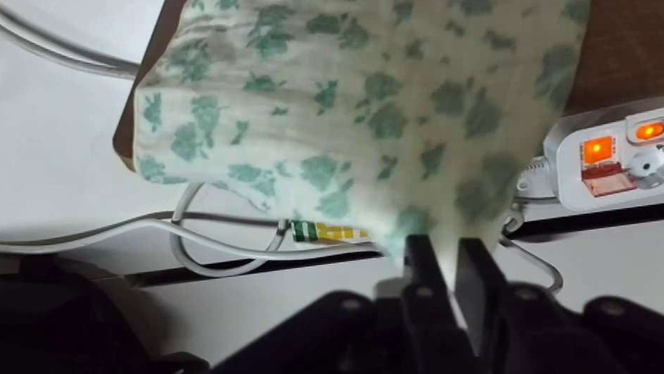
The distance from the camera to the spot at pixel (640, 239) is 0.507 m.
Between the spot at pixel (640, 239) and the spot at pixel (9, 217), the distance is 0.636 m.
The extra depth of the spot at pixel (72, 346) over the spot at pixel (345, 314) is 0.408 m.
